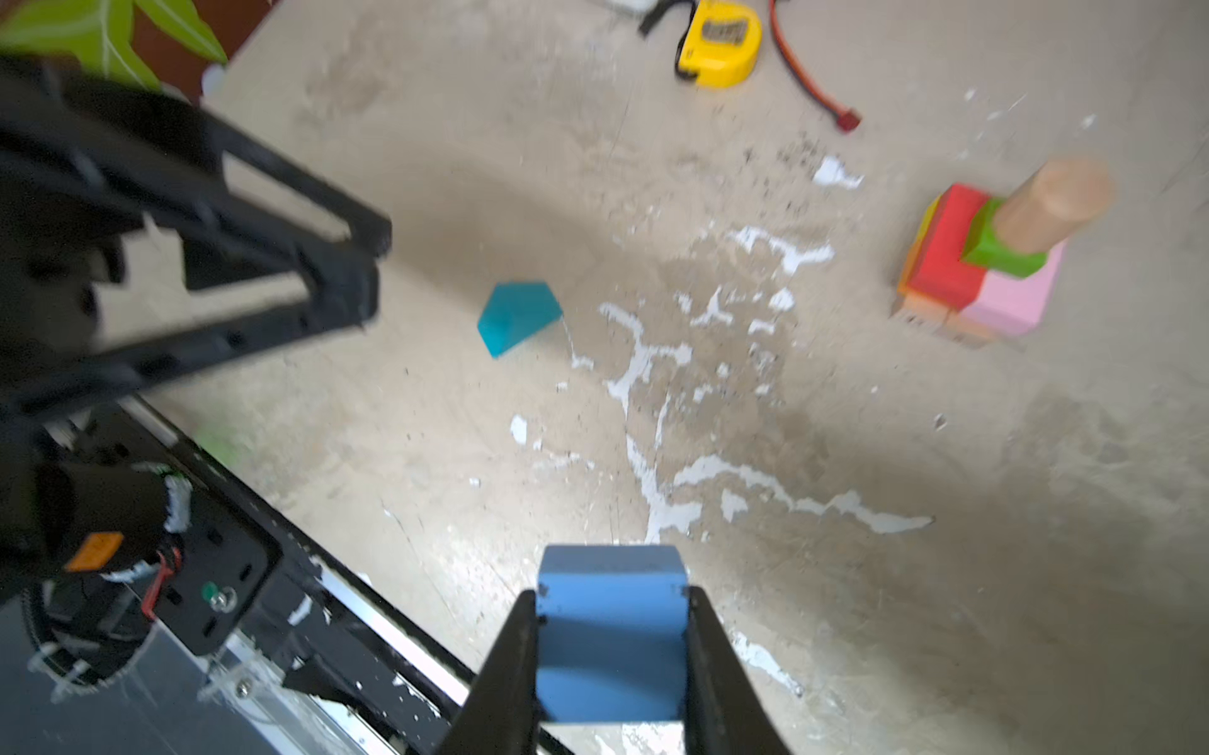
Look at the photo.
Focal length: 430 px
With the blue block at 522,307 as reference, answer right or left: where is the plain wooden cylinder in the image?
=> right
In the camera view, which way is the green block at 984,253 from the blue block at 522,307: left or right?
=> right
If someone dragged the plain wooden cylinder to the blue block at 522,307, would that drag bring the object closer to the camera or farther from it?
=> farther
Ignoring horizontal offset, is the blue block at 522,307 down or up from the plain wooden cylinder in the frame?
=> down
